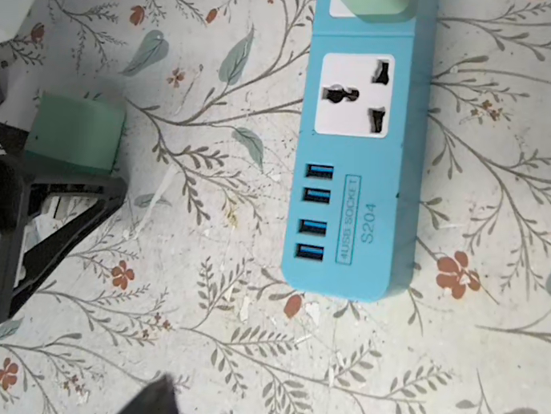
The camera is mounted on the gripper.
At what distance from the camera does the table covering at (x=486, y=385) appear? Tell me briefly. Close to 223 millimeters.
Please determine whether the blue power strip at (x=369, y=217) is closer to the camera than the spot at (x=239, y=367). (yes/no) yes
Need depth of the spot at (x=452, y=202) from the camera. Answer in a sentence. Its depth is about 232 millimeters.
